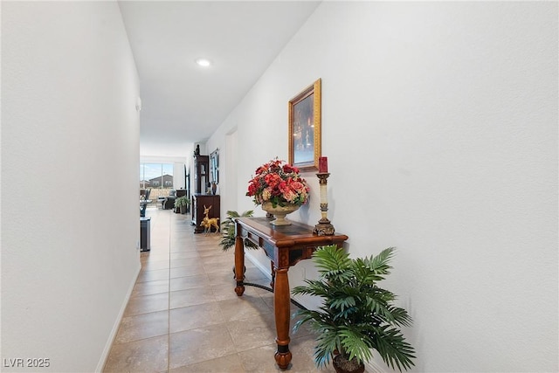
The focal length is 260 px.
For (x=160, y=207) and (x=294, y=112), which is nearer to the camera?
(x=294, y=112)

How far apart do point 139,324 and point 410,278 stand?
203 centimetres

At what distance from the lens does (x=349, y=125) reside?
1.75 m

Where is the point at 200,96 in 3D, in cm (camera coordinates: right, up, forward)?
(-125, 142, 417)

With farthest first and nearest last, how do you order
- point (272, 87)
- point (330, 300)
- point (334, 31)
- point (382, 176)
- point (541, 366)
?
point (272, 87)
point (334, 31)
point (382, 176)
point (330, 300)
point (541, 366)

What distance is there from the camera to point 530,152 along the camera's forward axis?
0.84 meters

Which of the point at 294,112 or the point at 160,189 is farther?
the point at 160,189

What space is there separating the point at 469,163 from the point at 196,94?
12.9 ft

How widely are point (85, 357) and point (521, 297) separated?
188cm

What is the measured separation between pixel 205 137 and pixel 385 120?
6.88 meters

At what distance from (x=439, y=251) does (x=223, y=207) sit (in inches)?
208

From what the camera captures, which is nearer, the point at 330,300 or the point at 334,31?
the point at 330,300

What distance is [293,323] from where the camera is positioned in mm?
2156

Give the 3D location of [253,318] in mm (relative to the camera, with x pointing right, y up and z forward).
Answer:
(-216, -1106, 2211)

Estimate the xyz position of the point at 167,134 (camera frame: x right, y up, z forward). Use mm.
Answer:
(-3111, 1428, 7309)

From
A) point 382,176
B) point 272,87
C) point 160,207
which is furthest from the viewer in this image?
point 160,207

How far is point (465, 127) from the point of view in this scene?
3.38 ft

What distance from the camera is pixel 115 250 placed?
2.06 meters

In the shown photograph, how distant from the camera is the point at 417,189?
1.25m

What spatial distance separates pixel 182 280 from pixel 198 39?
2563 millimetres

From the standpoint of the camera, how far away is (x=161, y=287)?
9.27 feet

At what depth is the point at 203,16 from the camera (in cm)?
218

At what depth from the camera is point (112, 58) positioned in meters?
1.93
